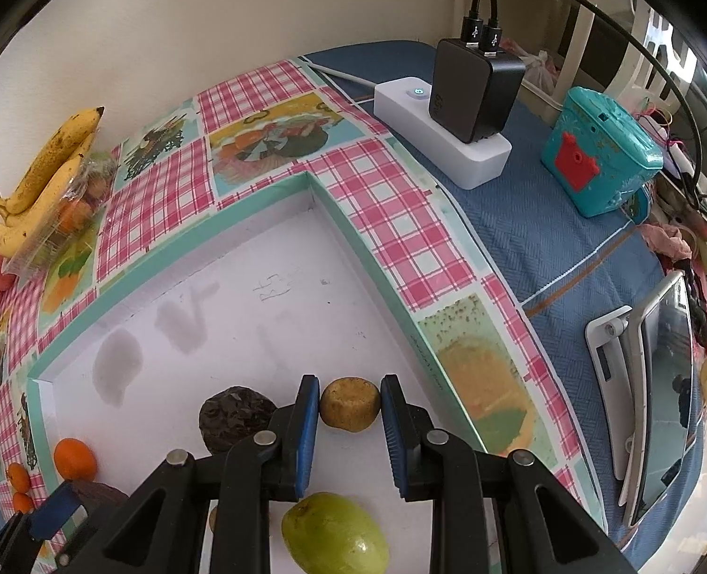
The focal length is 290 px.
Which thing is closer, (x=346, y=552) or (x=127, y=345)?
(x=346, y=552)

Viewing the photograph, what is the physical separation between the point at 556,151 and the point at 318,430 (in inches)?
10.26

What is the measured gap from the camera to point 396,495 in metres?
0.111

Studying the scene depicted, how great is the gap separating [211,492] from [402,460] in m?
0.057

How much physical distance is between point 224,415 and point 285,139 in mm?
199

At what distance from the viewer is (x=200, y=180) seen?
0.192m

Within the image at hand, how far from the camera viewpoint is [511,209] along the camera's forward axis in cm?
17.2

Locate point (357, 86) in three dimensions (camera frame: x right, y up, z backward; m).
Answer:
(0.005, 0.206, -0.244)

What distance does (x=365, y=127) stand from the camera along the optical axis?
0.199m

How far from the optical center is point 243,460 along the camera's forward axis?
6.3cm

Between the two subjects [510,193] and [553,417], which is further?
[510,193]

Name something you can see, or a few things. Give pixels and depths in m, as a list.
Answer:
- small tan fruit (350,404): 0.110 m
- green fruit (333,546): 0.075 m

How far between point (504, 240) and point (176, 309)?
20.8cm

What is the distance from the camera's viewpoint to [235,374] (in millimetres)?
137

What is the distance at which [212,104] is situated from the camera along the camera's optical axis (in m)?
0.258

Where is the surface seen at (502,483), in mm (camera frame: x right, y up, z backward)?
(43, -55, -60)

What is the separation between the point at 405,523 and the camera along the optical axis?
10.4 cm

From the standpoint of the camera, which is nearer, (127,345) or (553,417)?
(553,417)
